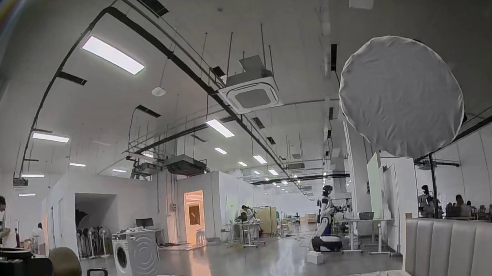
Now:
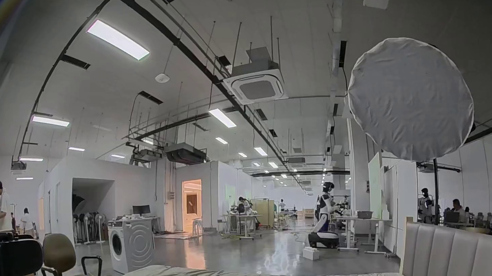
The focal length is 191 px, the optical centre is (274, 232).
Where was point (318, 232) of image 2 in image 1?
[321, 235]
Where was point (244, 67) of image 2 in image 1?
[238, 76]
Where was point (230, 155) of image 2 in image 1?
[230, 164]
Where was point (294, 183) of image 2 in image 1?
[295, 189]
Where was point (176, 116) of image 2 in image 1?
[174, 129]
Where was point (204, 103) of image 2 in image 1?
[201, 114]
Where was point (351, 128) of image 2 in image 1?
[348, 130]
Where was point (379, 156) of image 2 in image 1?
[377, 157]
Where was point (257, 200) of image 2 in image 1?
[259, 208]
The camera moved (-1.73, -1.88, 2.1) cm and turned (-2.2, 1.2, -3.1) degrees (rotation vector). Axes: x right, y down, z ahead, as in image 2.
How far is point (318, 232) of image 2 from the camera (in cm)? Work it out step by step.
Same point in image 1: (321, 235)
Lens distortion: small
With the camera's turn undone = (321, 235) rotated by (2.2, -1.2, 3.1) degrees = (317, 230)
Parallax in y = 230 − 232 = -2 px, too small to triangulate
Depth ≈ 442.6 cm
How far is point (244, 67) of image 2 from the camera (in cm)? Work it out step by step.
Same point in image 1: (238, 76)
Lens distortion: too large to triangulate
Depth ≈ 255.8 cm
